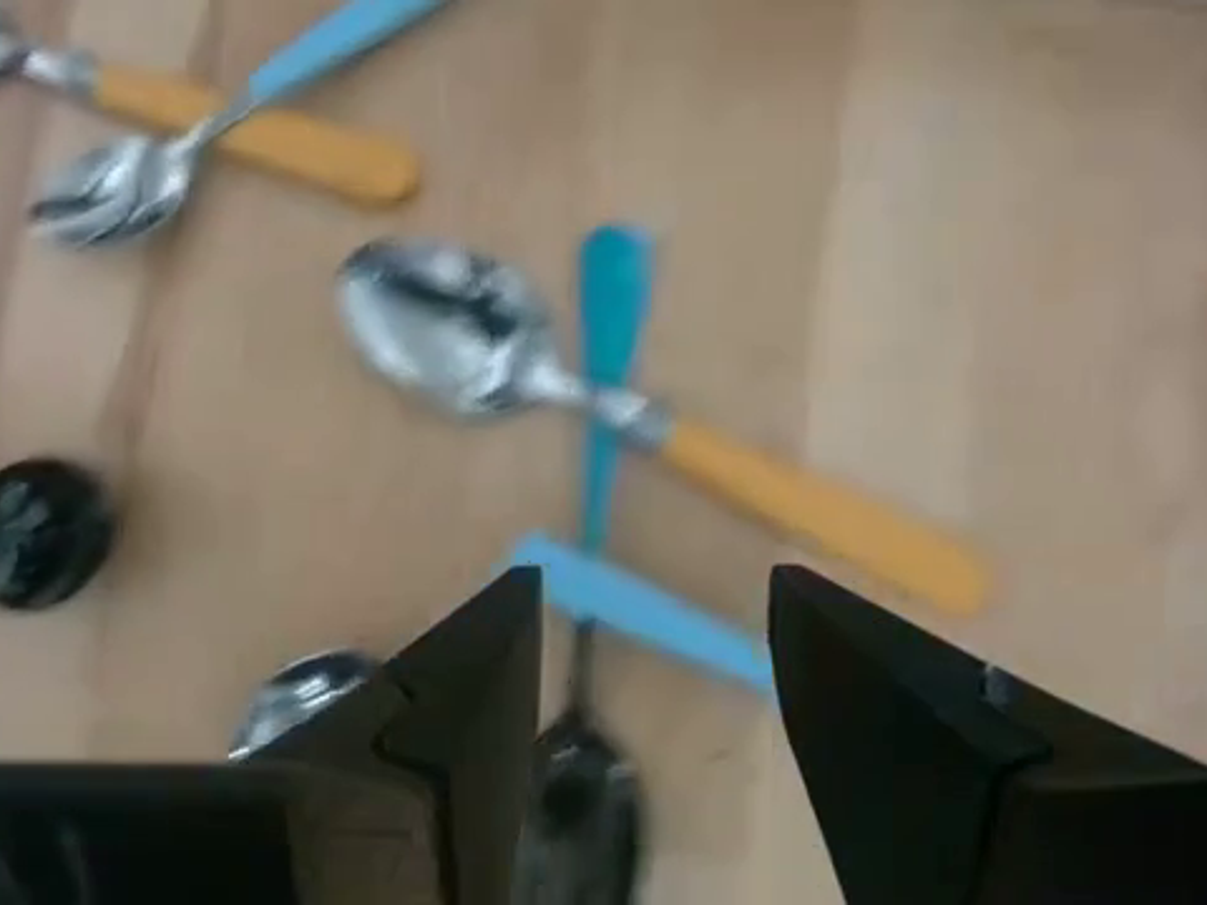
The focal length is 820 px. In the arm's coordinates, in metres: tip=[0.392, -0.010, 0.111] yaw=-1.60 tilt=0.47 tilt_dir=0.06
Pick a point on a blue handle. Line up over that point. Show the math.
Blue handle: at (612, 378)
Where the gripper would land: (634, 573)
Offset right in the image ≈ -0.006 m
Offset up in the image ≈ 0.054 m
Image right, in the arm's axes = (cos(yaw), sin(yaw)) = (cos(-1.60), sin(-1.60)) = (-0.029, -1.000)
Image up, in the arm's axes = (-sin(yaw), cos(yaw)) = (1.000, -0.029)
Move = offset right × image right + offset up × image up = -0.006 × (-0.029, -1.000) + 0.054 × (1.000, -0.029) = (0.054, 0.004) m
New position = tip + move = (0.392, -0.010) + (0.054, 0.004) = (0.446, -0.006) m
Length of the move = √(0.054² + 0.004²) = 0.054 m
Lined up already (within 0.02 m)? 0.054 ≥ 0.02, so no
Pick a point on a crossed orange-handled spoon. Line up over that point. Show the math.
Crossed orange-handled spoon: at (519, 353)
Where the gripper would land: (634, 573)
Offset right in the image ≈ -0.031 m
Offset up in the image ≈ 0.058 m
Image right, in the arm's axes = (cos(yaw), sin(yaw)) = (cos(-1.60), sin(-1.60)) = (-0.029, -1.000)
Image up, in the arm's axes = (-sin(yaw), cos(yaw)) = (1.000, -0.029)
Move = offset right × image right + offset up × image up = -0.031 × (-0.029, -1.000) + 0.058 × (1.000, -0.029) = (0.059, 0.029) m
New position = tip + move = (0.392, -0.010) + (0.059, 0.029) = (0.451, 0.019) m
Length of the move = √(0.059² + 0.029²) = 0.066 m
Lined up already (within 0.02 m)? 0.066 ≥ 0.02, so no
